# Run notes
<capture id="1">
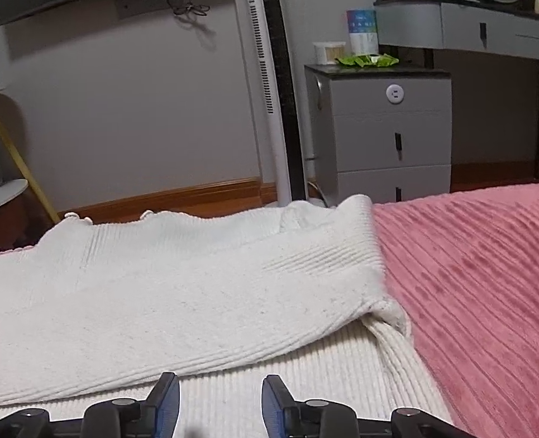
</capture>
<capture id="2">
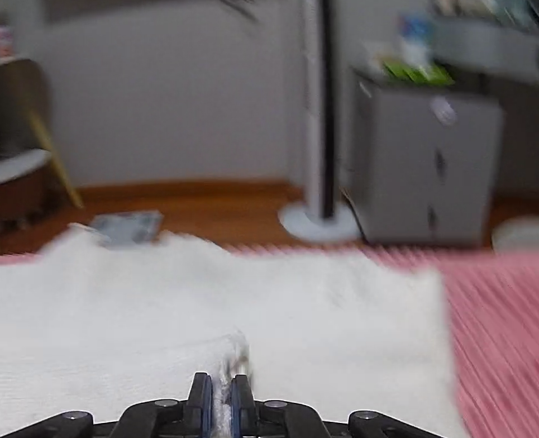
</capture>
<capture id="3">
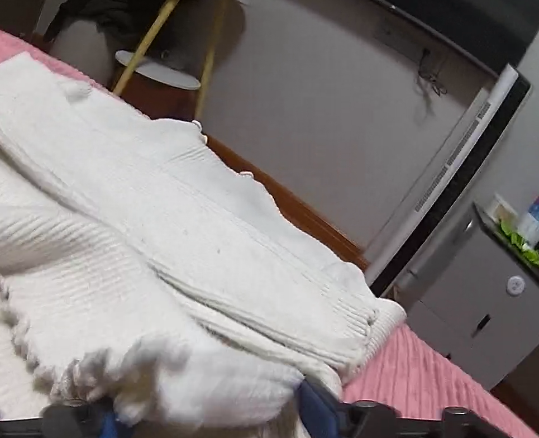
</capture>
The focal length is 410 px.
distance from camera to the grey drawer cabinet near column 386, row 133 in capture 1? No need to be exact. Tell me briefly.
Somewhere near 121 cm.
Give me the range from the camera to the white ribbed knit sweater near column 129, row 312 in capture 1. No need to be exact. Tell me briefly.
Around 25 cm.
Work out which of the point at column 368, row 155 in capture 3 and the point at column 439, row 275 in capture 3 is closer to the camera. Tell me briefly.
Closer: the point at column 439, row 275 in capture 3
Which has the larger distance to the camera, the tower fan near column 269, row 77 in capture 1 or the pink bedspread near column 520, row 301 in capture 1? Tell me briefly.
The farther one is the tower fan.
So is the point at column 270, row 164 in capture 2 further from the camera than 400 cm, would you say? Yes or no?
No.
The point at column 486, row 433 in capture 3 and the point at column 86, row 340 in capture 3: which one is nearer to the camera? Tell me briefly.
Should be the point at column 486, row 433 in capture 3.
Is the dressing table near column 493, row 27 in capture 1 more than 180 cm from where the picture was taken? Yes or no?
No.
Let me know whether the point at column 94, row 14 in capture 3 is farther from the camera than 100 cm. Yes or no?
Yes.
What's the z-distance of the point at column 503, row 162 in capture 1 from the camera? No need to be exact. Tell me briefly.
Looks like 171 cm.
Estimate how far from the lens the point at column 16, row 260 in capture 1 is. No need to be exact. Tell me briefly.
Roughly 33 cm from the viewpoint.
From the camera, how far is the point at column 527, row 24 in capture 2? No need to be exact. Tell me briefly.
Roughly 97 cm.
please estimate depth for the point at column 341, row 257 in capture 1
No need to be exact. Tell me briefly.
It's roughly 27 cm from the lens.
